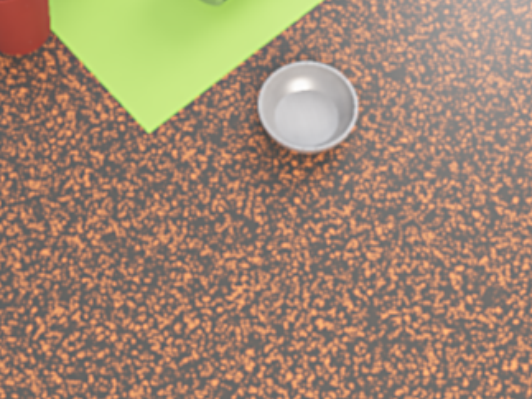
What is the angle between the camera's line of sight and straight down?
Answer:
23°
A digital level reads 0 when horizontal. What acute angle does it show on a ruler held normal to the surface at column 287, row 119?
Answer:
90°
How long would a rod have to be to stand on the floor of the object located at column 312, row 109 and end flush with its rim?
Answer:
0.022m
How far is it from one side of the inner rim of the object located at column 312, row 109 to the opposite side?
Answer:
0.078m
